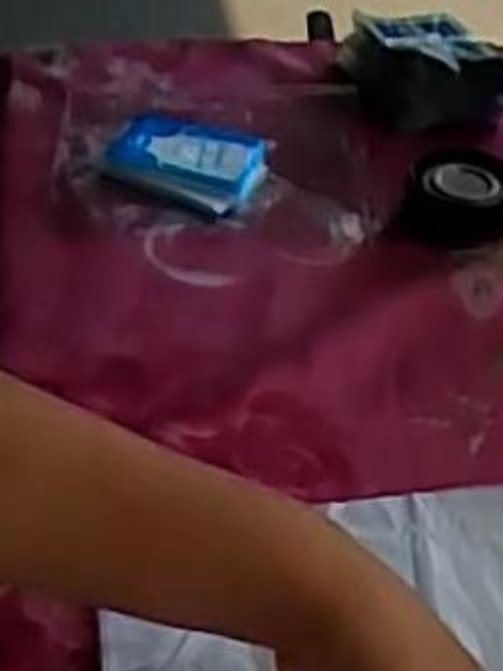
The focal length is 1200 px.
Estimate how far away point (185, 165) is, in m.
0.753
